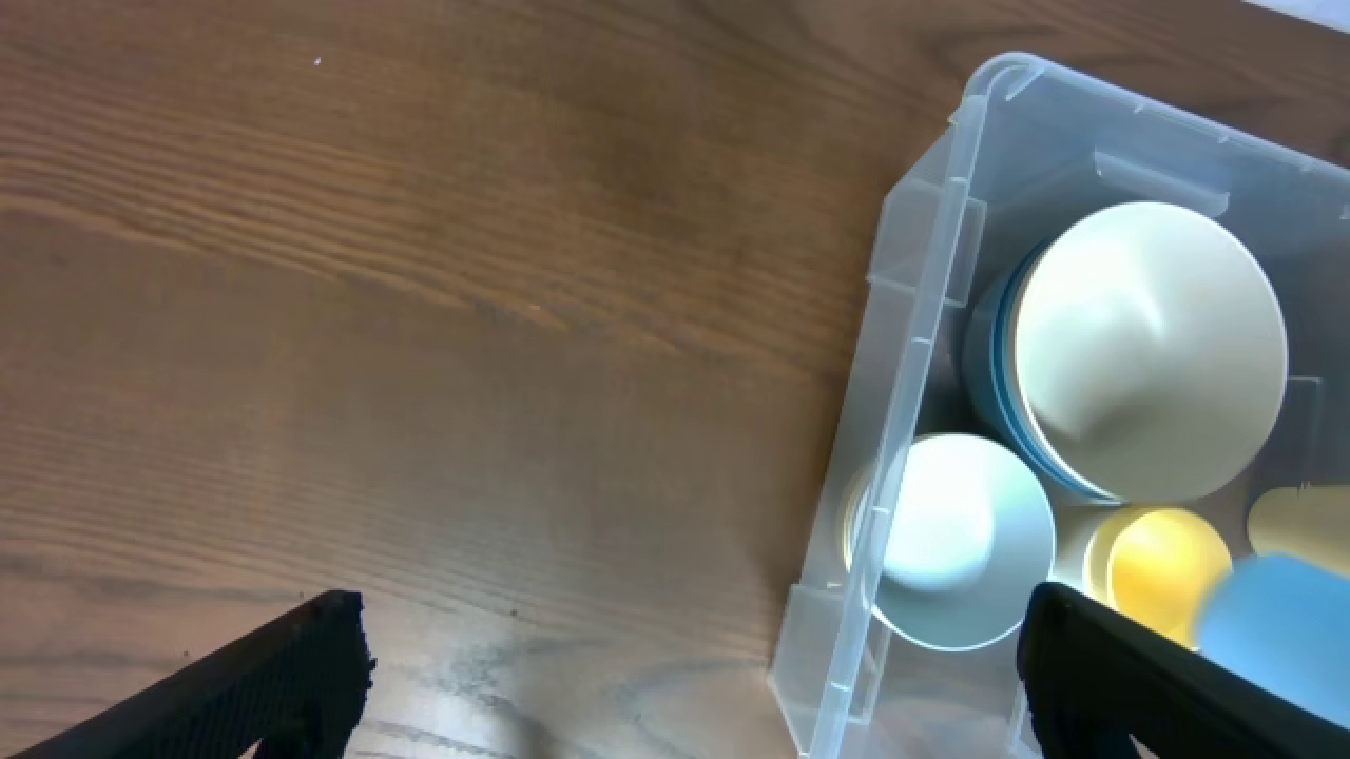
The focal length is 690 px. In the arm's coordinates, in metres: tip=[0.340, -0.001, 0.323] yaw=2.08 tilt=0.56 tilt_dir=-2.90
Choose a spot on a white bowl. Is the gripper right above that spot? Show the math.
White bowl: at (1146, 329)
Going straight down, the gripper lands at: (585, 477)
Gap right in the picture ~ 0.337 m
Gap up in the picture ~ 0.096 m
Picture right, in the arm's axes = (cos(yaw), sin(yaw)) = (cos(2.08), sin(2.08)) = (-0.487, 0.873)
Picture up, in the arm's axes = (-sin(yaw), cos(yaw)) = (-0.873, -0.487)
Move = gap right * picture right + gap up * picture up = 0.337 * (-0.487, 0.873) + 0.096 * (-0.873, -0.487) = (-0.248, 0.247) m
Goal = tip + move = (0.340, -0.001) + (-0.248, 0.247) = (0.092, 0.246) m
Length of the move = sqrt((-0.248)**2 + 0.247**2) = 0.350 m
Lined up (within 0.02 m)? 0.350 >= 0.02, so no
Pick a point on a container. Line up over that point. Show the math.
Container: at (1062, 146)
Going straight down, the gripper lands at: (585, 477)
Gap right in the picture ~ 0.261 m
Gap up in the picture ~ 0.194 m
Picture right, in the arm's axes = (cos(yaw), sin(yaw)) = (cos(2.08), sin(2.08)) = (-0.487, 0.873)
Picture up, in the arm's axes = (-sin(yaw), cos(yaw)) = (-0.873, -0.487)
Move = gap right * picture right + gap up * picture up = 0.261 * (-0.487, 0.873) + 0.194 * (-0.873, -0.487) = (-0.296, 0.133) m
Goal = tip + move = (0.340, -0.001) + (-0.296, 0.133) = (0.044, 0.132) m
Length of the move = sqrt((-0.296)**2 + 0.133**2) = 0.325 m
Lined up before moving (within 0.02 m)? 0.325 >= 0.02, so no
